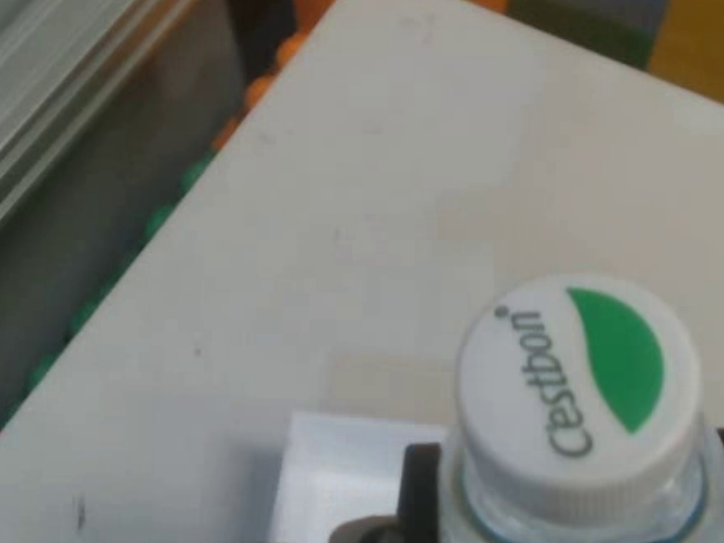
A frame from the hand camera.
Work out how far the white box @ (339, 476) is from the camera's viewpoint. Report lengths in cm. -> 50.0 cm
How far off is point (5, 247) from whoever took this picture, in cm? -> 73.0 cm
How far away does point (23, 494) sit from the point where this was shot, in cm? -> 50.1 cm
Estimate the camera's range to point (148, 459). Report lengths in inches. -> 20.0 in
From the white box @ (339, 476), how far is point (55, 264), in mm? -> 395 mm
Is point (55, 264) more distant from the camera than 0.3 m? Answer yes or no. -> yes
